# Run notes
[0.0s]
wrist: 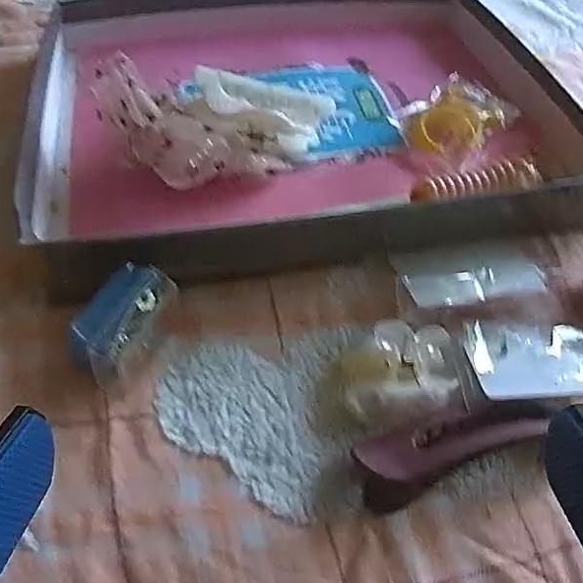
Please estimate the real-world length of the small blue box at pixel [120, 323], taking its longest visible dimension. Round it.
2 inches
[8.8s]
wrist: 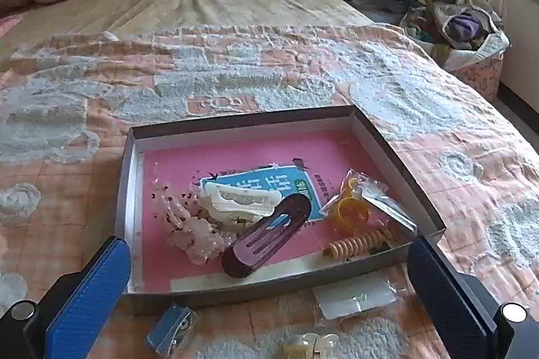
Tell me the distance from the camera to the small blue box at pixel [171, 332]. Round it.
9 inches
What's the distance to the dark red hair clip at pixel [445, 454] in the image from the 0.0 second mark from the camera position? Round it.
8 inches
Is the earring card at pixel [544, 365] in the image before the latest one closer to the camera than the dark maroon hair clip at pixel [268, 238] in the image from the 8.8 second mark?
Yes
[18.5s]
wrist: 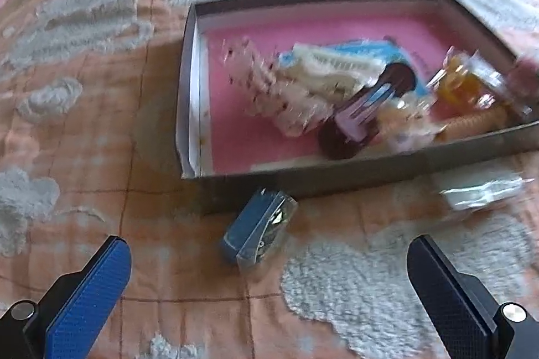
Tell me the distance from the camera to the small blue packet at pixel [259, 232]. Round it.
7 inches
